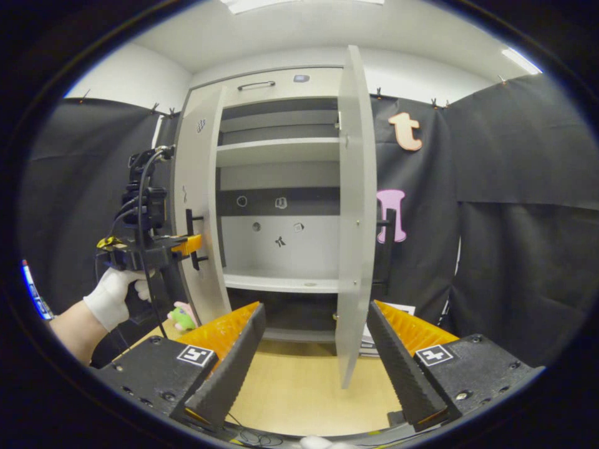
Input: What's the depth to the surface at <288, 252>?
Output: 831 millimetres.
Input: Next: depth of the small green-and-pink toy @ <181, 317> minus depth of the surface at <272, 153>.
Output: 122 millimetres.
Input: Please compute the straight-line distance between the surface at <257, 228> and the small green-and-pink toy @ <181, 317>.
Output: 579 millimetres.
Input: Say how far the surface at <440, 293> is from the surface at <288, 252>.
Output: 1015 millimetres.
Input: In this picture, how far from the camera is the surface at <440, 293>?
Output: 971 millimetres.
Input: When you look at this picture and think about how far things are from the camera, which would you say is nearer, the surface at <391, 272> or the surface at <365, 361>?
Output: The surface at <365, 361>.
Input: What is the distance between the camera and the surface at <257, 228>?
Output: 835 millimetres.
